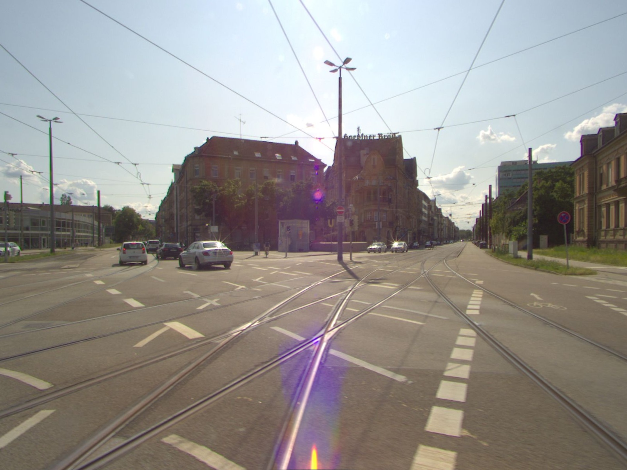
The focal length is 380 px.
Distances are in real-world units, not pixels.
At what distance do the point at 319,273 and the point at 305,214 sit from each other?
49.0 m

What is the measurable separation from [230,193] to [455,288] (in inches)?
1941

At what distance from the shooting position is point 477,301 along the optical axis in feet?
30.6

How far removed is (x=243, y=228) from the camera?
6852 cm

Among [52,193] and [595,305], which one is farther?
[52,193]

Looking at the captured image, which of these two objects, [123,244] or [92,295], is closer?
[92,295]

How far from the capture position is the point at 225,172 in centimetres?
6719

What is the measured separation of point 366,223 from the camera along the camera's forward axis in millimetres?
78674

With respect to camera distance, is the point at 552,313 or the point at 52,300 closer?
the point at 552,313

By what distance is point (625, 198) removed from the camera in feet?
118

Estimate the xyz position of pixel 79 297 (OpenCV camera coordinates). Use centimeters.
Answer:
(-616, 158, 1008)

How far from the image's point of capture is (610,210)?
40.8m

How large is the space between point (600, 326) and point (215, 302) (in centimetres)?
785

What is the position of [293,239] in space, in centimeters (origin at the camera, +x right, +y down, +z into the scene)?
(-276, 62, 5171)

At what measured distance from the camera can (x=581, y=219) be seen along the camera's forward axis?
4793 cm

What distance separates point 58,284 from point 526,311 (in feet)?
47.3

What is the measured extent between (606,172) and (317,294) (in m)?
44.1

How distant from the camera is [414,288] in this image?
11988 millimetres

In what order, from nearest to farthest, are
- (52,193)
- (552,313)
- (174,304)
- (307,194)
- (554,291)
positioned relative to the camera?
(552,313) → (174,304) → (554,291) → (52,193) → (307,194)

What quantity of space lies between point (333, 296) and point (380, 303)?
178 centimetres

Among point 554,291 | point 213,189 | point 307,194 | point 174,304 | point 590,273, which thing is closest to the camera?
point 174,304

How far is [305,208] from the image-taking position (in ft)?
206

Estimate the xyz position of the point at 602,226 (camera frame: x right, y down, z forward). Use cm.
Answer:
(3237, -97, 4316)
